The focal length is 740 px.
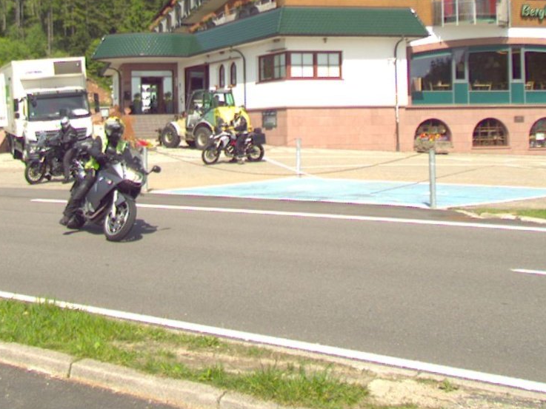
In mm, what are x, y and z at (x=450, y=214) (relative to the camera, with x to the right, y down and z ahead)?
(2854, 135, 12758)

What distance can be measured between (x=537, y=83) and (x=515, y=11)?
781 cm

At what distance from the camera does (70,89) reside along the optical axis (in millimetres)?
25423

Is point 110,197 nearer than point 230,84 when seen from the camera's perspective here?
Yes

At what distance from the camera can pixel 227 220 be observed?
1184 cm

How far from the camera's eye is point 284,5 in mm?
32918

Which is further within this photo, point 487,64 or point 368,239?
point 487,64

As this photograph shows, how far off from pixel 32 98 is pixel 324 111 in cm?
1352

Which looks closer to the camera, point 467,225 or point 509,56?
point 467,225

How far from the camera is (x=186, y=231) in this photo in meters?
10.3

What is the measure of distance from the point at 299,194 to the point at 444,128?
20.8 m

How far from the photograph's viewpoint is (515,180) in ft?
64.6

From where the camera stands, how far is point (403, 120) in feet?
110

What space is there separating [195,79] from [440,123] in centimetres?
1708

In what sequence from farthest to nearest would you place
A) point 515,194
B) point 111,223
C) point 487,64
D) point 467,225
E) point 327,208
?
point 487,64
point 515,194
point 327,208
point 467,225
point 111,223

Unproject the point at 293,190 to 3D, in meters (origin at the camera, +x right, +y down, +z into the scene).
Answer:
(0.45, -0.33, 17.46)

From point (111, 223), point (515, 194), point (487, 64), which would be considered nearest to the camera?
point (111, 223)

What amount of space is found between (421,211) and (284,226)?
3151mm

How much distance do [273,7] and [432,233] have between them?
25.1m

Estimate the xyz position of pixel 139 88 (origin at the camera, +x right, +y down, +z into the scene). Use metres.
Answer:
(-7.61, -6.43, 41.48)

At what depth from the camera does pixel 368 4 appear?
33.8 m

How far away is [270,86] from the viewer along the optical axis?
3289 centimetres

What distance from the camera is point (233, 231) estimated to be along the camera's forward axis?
10.3m
